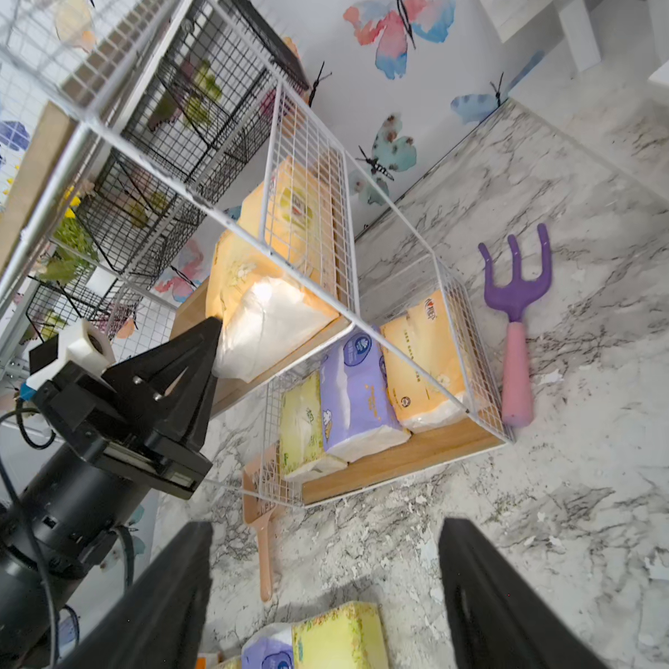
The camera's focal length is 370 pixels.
Suppose scene points in front of the lens get negative z values. Which object's z is the maximum of the two, the light orange tissue pack at <271, 272> or the yellow-green pack at <303, 423>?
The light orange tissue pack

Suppose someone insists the light orange tissue pack at <271, 272> is not farther from the camera than the purple pack at <355, 388>. Are they right or wrong?
Right

